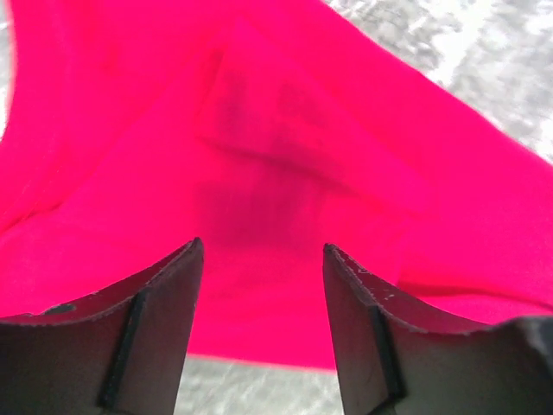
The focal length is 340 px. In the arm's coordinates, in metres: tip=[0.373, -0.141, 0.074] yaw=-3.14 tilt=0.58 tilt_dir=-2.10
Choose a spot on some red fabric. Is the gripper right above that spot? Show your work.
Red fabric: at (252, 127)
Going straight down, the gripper lands at: (235, 203)
Error right in the picture ≈ 0.010 m
Error up in the picture ≈ 0.044 m
Picture right, in the arm's axes = (cos(yaw), sin(yaw)) = (cos(-3.14), sin(-3.14)) = (-1.000, -0.002)
Picture up, in the arm's axes = (-sin(yaw), cos(yaw)) = (0.002, -1.000)
Move = error right · picture right + error up · picture up = 0.010 · (-1.000, -0.002) + 0.044 · (0.002, -1.000) = (-0.010, -0.044) m
New position = tip + move = (0.373, -0.141) + (-0.010, -0.044) = (0.363, -0.185) m
Length of the move = √((-0.010)² + (-0.044)²) = 0.045 m
Lined up (within 0.02 m)? 0.045 ≥ 0.02, so no
